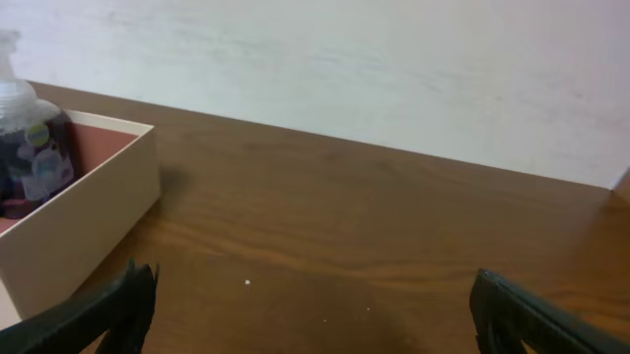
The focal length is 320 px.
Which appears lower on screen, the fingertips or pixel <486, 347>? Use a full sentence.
Pixel <486, 347> is lower in the frame.

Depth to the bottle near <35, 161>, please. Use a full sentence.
The z-distance from the camera to the bottle near <35, 161> is 0.306 meters.

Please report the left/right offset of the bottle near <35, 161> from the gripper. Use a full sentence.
Compared with the fingertips, the bottle near <35, 161> sits off to the side by 0.269 meters left.

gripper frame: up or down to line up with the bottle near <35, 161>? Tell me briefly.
Shift down.

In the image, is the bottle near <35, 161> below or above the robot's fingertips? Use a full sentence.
In the image, the bottle near <35, 161> is above the robot's fingertips.

